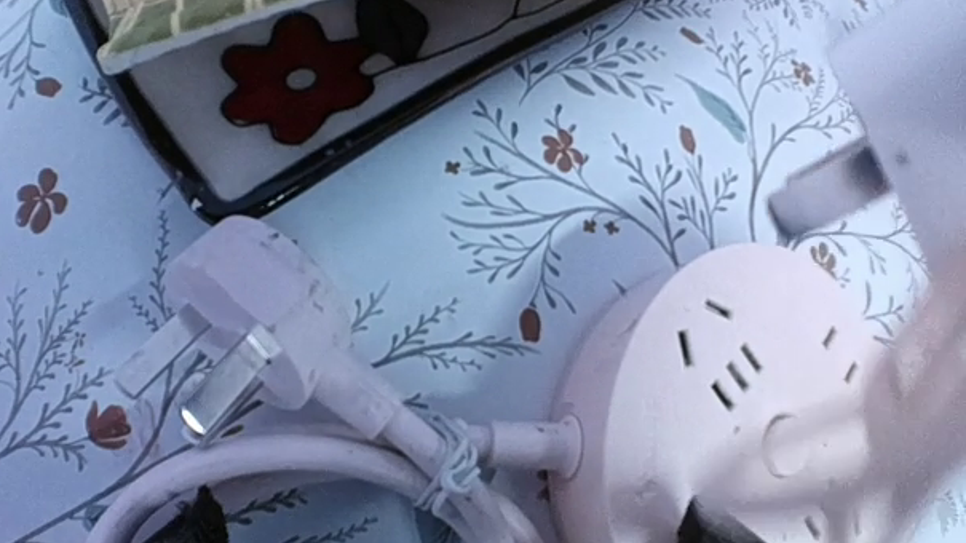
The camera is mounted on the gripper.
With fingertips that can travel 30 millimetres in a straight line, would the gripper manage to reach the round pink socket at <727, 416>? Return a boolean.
false

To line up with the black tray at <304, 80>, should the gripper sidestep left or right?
left

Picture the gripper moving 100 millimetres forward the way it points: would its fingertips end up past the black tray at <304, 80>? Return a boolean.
true

